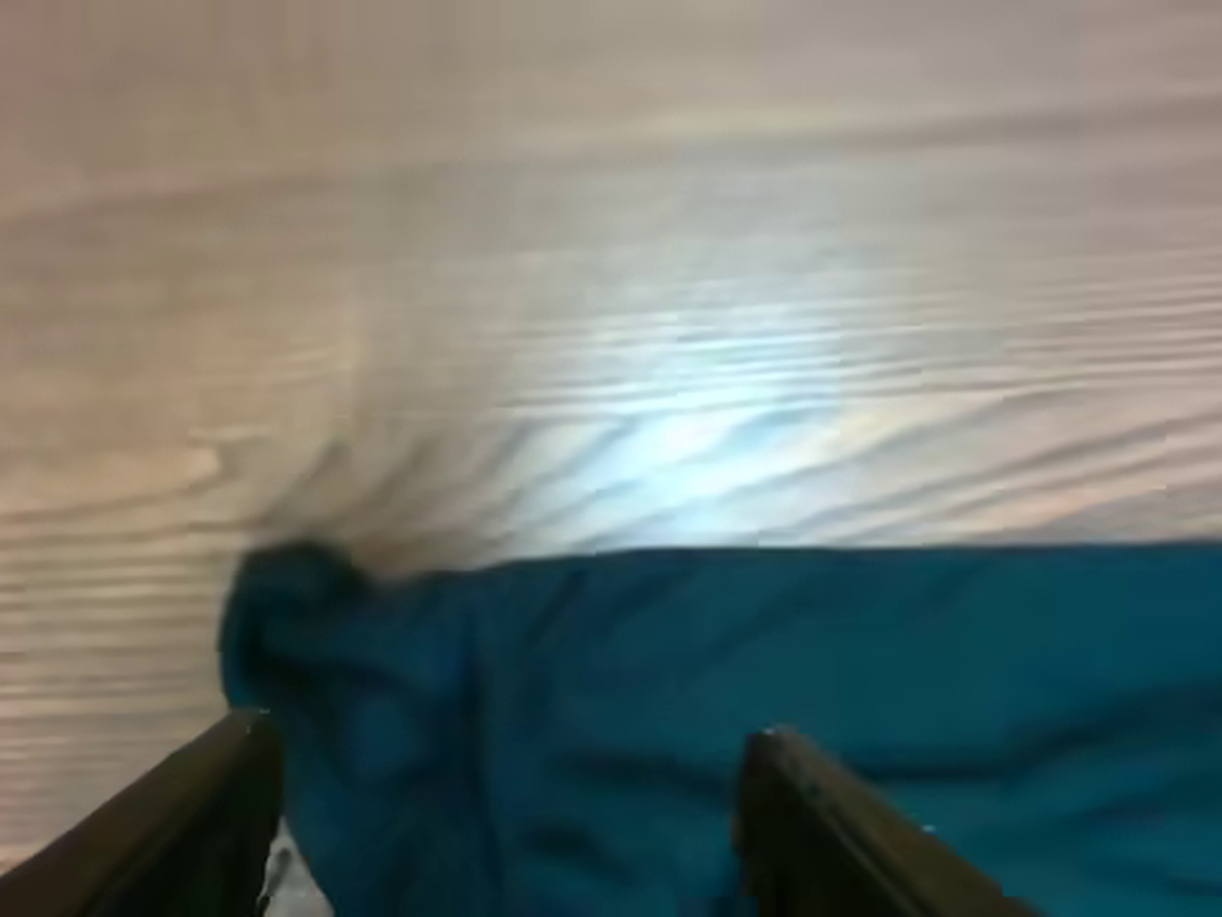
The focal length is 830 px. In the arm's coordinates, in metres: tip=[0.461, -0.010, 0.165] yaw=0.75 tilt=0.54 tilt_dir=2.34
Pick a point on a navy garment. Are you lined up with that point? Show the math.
Navy garment: at (1070, 691)
Going straight down, the gripper lands at: (517, 615)
Error right in the image ~ 0.169 m
Error up in the image ~ -0.021 m
Image right, in the arm's axes = (cos(yaw), sin(yaw)) = (cos(0.75), sin(0.75)) = (0.732, 0.682)
Image up, in the arm's axes = (-sin(yaw), cos(yaw)) = (-0.682, 0.732)
Move = error right * image right + error up * image up = 0.169 * (0.732, 0.682) + (-0.021) * (-0.682, 0.732) = (0.138, 0.100) m
Goal = tip + move = (0.461, -0.010) + (0.138, 0.100) = (0.599, 0.090) m
Distance to move = sqrt(0.138**2 + 0.100**2) = 0.170 m
Lined up (within 0.02 m)? 0.170 >= 0.02, so no
